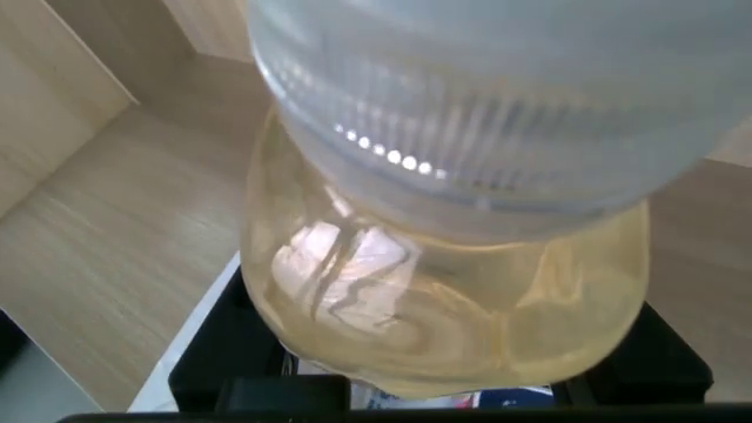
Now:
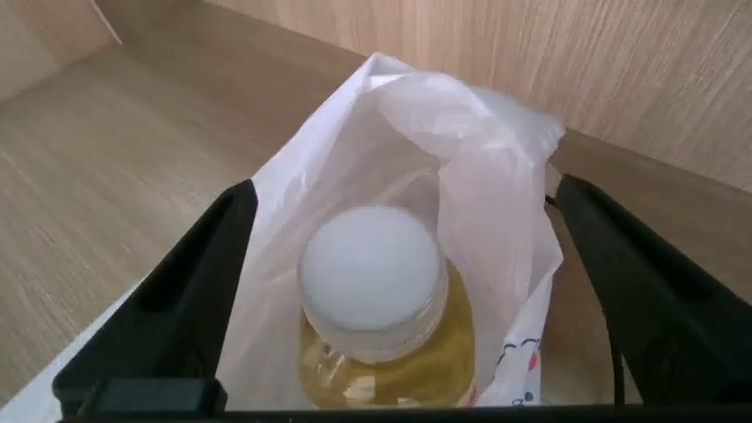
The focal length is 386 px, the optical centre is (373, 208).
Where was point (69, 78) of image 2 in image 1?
[102, 140]
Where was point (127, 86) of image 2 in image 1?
[150, 139]
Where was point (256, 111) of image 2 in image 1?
[259, 142]
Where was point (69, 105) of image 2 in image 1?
[107, 162]
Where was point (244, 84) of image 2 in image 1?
[245, 121]
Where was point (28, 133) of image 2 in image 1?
[82, 191]
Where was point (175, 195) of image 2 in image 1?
[209, 220]
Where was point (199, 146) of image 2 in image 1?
[219, 178]
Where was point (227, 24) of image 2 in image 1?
[220, 71]
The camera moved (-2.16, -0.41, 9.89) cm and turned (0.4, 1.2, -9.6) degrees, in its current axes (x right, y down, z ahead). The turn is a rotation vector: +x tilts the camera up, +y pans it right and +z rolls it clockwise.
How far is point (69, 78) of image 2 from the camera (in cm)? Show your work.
Same point in image 1: (102, 140)
Lens distortion: small
Without the rotation = (102, 140) rotated by (-0.4, -1.2, 9.6) degrees = (105, 96)
Disparity in x = 105 − 69 = 36 px
Pixels from centre = 105 − 373 = -268 px
Depth = (focal length × move right − pixels from centre × move ahead) / disparity = (386 × (-2.16) − (-268) × 9.89) / 36 = (-833.76 − (-2650.52)) / 36 = 1816.76 / 36 = 50.5 cm
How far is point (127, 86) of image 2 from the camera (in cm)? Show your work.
Same point in image 1: (150, 139)
Lens distortion: small
Without the rotation = (150, 139) rotated by (-0.4, -1.2, 9.6) degrees = (154, 104)
Disparity in x = 154 − 127 = 27 px
Pixels from centre = 154 − 373 = -219 px
Depth = (focal length × move right − pixels from centre × move ahead) / disparity = (386 × (-2.16) − (-219) × 9.89) / 27 = (-833.76 − (-2165.91)) / 27 = 1332.15 / 27 = 49.3 cm
